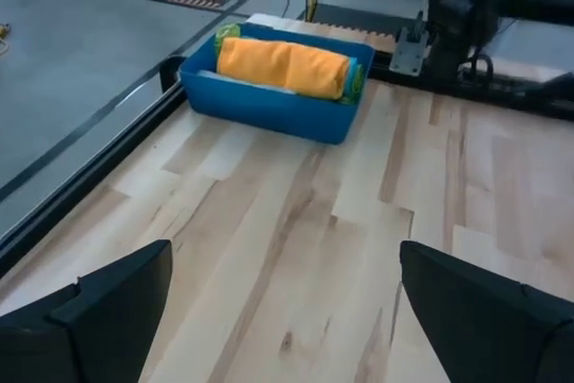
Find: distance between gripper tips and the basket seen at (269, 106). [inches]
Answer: 14.8 inches
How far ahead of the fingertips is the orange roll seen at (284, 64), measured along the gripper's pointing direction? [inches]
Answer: 16.9 inches
